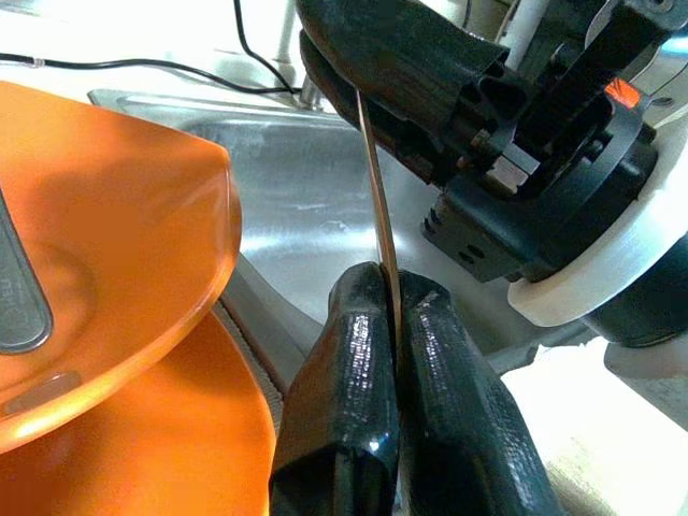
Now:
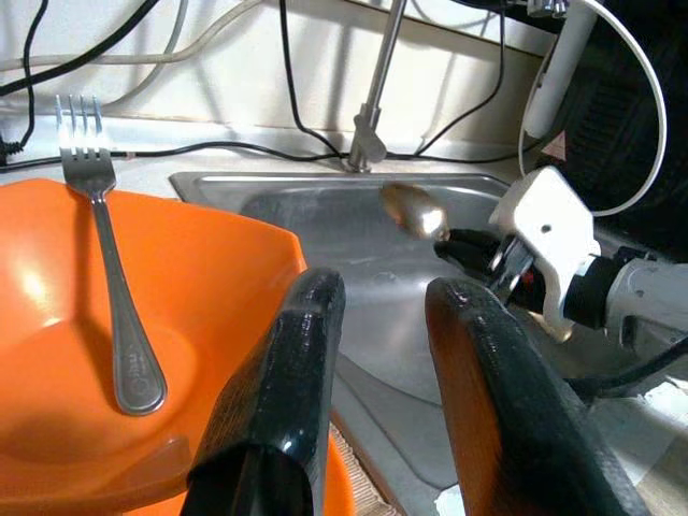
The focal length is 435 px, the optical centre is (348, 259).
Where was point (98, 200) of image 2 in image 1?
out of view
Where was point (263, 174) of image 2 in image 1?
[203, 101]
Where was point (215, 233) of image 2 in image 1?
[126, 144]
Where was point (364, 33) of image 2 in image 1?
out of view
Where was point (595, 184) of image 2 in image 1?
hidden
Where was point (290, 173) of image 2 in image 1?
[234, 103]
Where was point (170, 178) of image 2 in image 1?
[89, 94]
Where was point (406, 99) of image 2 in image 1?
hidden
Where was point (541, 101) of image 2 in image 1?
hidden
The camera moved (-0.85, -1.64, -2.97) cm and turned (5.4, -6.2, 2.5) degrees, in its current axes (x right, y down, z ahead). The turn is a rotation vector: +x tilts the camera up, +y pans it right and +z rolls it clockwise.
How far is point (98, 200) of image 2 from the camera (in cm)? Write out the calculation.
Same point in image 1: out of view, so can't triangulate
Depth ≈ 24.6 cm
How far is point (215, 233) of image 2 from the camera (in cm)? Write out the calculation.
Same point in image 1: (126, 144)
Lens distortion: small
Without the rotation = (126, 144) rotated by (-5.4, 6.2, -2.5) degrees = (182, 199)
Parallax in y = 199 − 233 = -34 px
Pixels from centre = 199 − 259 = -60 px
Depth = (focal length × move down − pixels from centre × move ahead) / parallax = (435 × (-1.64) − (-60) × (-2.97)) / (-34) = (-713.4 − 178.2) / (-34) = -891.6 / (-34) = 26.2 cm
